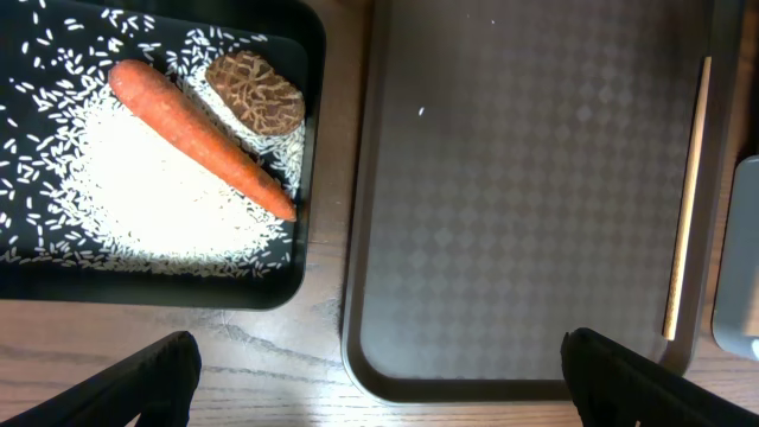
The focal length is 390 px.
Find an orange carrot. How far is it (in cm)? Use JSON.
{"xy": [151, 96], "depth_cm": 22.1}
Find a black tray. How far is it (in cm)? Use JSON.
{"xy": [282, 19], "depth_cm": 24.7}
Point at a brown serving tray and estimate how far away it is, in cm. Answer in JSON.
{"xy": [525, 160], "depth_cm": 29.8}
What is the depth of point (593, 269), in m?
0.315
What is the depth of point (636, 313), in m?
0.325
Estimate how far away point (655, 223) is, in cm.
32.2
